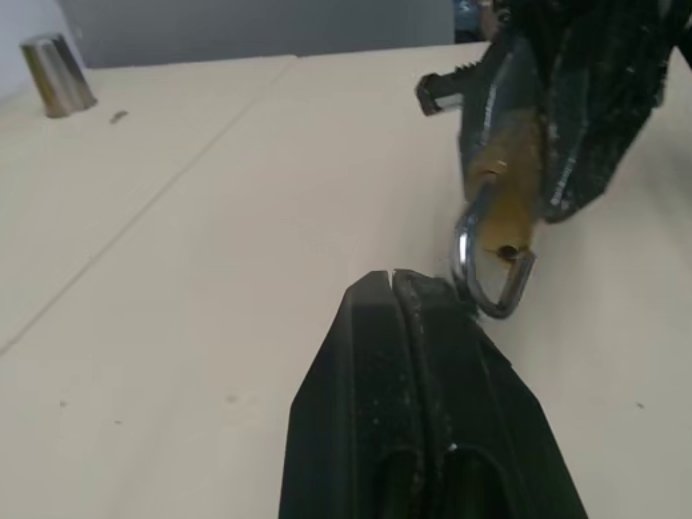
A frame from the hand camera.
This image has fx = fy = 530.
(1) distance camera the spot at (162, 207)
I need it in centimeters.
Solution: roughly 35.3 cm
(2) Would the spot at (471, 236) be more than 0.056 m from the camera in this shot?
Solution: yes
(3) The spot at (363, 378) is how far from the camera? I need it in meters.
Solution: roughly 0.065 m
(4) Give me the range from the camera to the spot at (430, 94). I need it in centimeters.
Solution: roughly 16.4 cm
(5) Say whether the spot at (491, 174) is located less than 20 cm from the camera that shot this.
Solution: yes
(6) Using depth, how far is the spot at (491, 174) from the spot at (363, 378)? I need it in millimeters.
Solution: roughly 58 mm
